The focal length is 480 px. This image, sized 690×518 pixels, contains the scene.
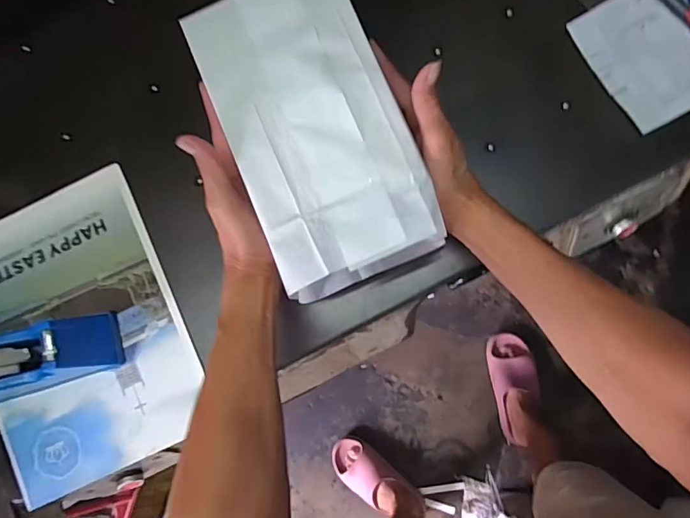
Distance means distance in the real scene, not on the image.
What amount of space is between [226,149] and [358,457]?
1104 mm

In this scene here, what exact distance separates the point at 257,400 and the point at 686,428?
0.987 feet

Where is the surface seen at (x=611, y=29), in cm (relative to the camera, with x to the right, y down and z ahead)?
(27.0, -23.1, 47.8)

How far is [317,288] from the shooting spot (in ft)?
1.625

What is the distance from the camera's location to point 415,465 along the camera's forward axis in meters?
1.320

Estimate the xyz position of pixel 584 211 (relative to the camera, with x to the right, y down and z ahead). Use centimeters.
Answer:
(24.6, -4.8, 47.7)

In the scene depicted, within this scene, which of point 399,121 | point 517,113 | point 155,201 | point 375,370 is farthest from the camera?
point 375,370

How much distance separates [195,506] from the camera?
1.019 ft

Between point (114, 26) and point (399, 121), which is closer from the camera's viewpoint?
point (399, 121)

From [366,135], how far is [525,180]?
7.52 inches

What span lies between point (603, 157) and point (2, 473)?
71.3cm

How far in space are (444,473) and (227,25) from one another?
1.257 m

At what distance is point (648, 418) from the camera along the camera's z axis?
12.59 inches

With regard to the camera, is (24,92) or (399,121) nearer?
(399,121)

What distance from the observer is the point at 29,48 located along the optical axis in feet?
1.916

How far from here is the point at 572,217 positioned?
481 millimetres

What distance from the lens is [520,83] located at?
1.634 ft

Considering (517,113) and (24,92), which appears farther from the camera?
(24,92)

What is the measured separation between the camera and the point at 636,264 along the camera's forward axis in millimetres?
1299

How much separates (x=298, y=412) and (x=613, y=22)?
1.184 meters

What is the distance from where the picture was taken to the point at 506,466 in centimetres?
126.5

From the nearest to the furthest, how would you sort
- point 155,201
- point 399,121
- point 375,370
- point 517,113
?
point 399,121
point 517,113
point 155,201
point 375,370

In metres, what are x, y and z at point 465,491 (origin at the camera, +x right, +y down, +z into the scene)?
(0.336, 0.646, 1.286)
